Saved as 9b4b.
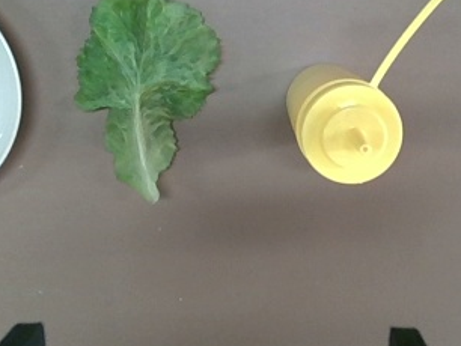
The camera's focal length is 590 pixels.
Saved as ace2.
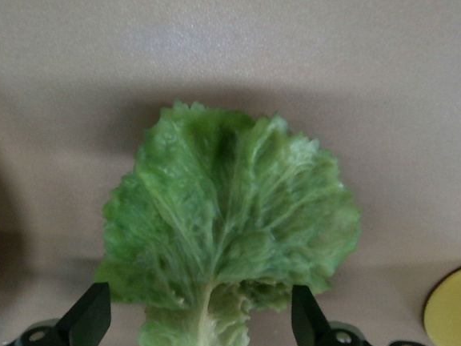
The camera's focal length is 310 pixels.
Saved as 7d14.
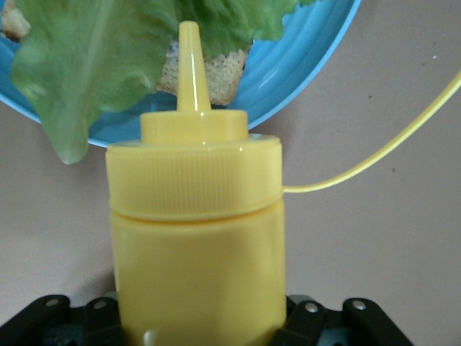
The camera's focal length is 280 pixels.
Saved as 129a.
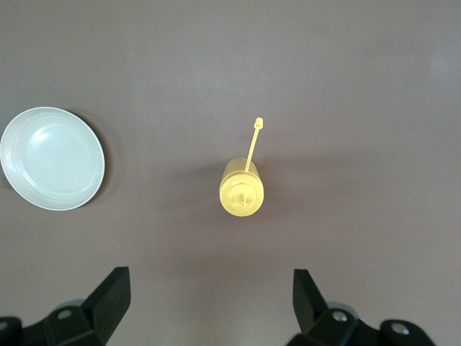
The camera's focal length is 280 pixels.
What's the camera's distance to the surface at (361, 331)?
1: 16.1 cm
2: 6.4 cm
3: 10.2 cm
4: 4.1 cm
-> 3: 10.2 cm
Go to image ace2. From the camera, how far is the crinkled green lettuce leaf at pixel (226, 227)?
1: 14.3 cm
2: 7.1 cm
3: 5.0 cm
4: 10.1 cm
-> 1: 14.3 cm
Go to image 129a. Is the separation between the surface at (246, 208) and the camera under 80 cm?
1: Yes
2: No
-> 1: Yes
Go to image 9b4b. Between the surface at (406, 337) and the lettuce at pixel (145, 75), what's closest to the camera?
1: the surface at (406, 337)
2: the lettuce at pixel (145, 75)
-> 1: the surface at (406, 337)
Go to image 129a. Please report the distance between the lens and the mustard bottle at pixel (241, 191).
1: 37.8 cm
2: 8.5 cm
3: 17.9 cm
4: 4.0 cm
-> 1: 37.8 cm
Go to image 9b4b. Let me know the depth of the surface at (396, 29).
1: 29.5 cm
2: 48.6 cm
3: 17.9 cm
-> 2: 48.6 cm
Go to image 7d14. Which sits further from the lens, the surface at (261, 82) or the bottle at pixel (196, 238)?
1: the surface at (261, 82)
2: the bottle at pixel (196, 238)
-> 1: the surface at (261, 82)
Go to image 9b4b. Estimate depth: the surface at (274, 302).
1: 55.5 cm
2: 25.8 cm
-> 1: 55.5 cm
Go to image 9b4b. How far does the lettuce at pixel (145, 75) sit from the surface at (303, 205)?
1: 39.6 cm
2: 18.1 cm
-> 2: 18.1 cm
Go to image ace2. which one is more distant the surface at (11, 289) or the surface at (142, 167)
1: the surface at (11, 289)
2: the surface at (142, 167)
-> 1: the surface at (11, 289)
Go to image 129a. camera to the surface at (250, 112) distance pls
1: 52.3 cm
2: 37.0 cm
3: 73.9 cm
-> 1: 52.3 cm
